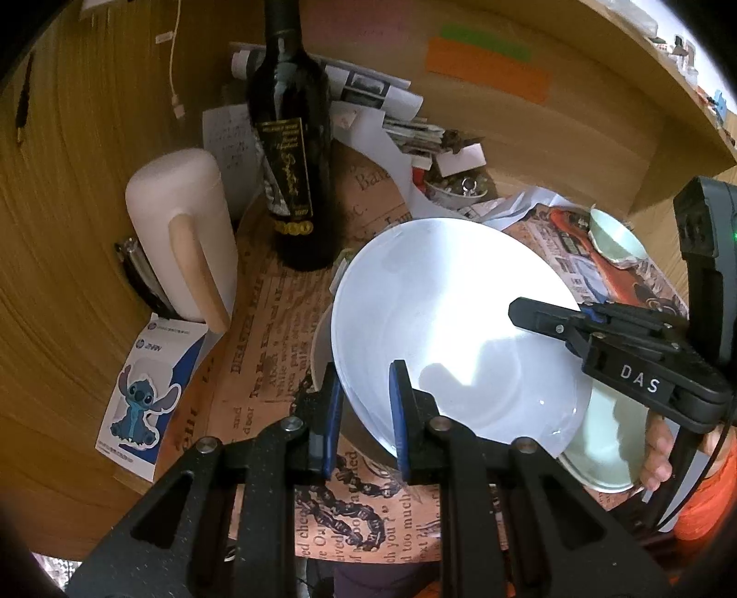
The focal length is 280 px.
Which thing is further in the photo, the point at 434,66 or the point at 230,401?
the point at 434,66

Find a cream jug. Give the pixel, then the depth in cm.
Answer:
(184, 235), 14.3 cm

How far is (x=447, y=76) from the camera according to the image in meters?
0.31

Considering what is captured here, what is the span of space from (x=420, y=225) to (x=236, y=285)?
0.16 metres

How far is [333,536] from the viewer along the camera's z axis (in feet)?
0.42

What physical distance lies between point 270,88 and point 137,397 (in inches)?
10.17

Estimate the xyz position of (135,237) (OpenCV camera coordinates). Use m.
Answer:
(-0.190, -0.048, 0.168)

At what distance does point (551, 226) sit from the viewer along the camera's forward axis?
419mm

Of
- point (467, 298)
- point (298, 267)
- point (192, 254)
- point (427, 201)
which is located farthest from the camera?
point (427, 201)

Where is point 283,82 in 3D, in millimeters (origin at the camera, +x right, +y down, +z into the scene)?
(-65, -164, 163)

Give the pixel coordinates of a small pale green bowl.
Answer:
[617,237]

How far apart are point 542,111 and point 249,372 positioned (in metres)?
0.55

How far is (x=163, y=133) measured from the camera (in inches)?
6.55

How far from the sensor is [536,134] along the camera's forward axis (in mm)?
359

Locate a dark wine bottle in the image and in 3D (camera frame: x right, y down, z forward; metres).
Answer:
(295, 161), at (-0.059, -0.109, 0.205)

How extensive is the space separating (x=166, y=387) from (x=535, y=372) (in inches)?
10.03

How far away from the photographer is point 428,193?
1.221ft

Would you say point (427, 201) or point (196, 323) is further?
point (427, 201)

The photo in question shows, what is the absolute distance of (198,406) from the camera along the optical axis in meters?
0.17

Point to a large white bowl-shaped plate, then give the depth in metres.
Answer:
(456,322), 0.171 metres

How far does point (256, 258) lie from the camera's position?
27.9 cm
